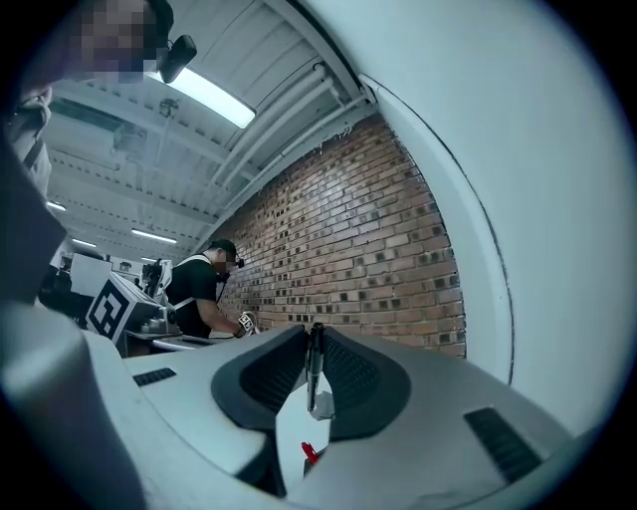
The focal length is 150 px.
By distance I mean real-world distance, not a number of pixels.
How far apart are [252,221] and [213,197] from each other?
151.2cm

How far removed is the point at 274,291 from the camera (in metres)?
1.164

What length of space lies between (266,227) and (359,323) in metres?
1.214

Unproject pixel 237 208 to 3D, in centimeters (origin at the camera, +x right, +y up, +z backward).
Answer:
(-126.9, 68.7, -214.6)

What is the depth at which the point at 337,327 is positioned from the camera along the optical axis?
78.8 cm

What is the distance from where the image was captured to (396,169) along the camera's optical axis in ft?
2.585

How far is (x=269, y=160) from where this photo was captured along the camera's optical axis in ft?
6.243

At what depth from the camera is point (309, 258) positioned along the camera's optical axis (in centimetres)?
102.9

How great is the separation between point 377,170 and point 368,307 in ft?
2.722

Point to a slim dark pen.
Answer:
[315,360]

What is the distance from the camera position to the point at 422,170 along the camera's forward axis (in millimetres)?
647

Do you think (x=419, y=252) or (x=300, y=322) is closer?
(x=419, y=252)

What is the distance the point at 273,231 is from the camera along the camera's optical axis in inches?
53.78

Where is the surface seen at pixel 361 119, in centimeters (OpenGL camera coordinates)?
(39.0, 119.9, -106.1)

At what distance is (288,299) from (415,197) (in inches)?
40.77

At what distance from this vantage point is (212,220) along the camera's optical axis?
2.871 m

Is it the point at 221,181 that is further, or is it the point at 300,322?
the point at 221,181

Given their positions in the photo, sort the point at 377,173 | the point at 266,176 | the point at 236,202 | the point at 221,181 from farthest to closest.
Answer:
the point at 236,202 → the point at 221,181 → the point at 266,176 → the point at 377,173
